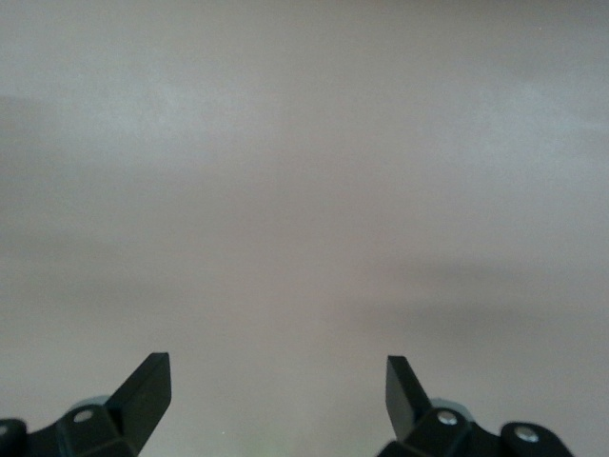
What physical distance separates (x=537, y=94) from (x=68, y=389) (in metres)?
0.89

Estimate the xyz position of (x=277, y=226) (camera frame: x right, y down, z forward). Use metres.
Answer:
(-0.046, -0.006, 0.575)

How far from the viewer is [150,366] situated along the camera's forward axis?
13.4 cm

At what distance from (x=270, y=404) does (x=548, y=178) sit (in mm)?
575

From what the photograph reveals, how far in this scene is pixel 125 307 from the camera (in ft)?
1.97

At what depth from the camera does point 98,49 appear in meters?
0.54

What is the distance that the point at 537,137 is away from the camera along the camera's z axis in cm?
54.7

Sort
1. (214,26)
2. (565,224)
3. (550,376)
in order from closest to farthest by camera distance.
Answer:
1. (214,26)
2. (565,224)
3. (550,376)

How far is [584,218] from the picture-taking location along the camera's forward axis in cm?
56.5

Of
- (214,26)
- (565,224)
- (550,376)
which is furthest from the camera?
(550,376)

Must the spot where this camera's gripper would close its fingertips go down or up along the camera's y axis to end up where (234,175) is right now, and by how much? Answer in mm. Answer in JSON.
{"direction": "up", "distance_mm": 143}

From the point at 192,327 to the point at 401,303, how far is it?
343 mm

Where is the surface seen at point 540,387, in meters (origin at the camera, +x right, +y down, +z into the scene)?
(0.391, 0.263, 0.611)

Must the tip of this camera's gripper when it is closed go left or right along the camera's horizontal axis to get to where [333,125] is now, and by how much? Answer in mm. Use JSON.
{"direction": "right", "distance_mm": 50}

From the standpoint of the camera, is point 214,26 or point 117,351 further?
point 117,351

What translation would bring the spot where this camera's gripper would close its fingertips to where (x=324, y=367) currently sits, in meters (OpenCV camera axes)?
(0.041, 0.170, 0.449)

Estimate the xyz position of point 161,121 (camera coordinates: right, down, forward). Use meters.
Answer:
(-0.219, -0.164, 0.552)

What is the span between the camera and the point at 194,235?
579 mm

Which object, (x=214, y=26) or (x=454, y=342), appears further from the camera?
(x=454, y=342)

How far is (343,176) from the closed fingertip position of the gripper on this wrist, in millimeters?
427

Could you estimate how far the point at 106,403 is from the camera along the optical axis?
11.7 cm

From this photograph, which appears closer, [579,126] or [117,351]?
[579,126]

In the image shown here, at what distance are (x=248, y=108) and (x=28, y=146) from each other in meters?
0.35

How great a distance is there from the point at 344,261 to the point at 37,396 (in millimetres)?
578

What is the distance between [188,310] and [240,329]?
3.52 inches

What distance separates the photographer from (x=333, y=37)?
52.9cm

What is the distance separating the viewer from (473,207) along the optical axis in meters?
0.57
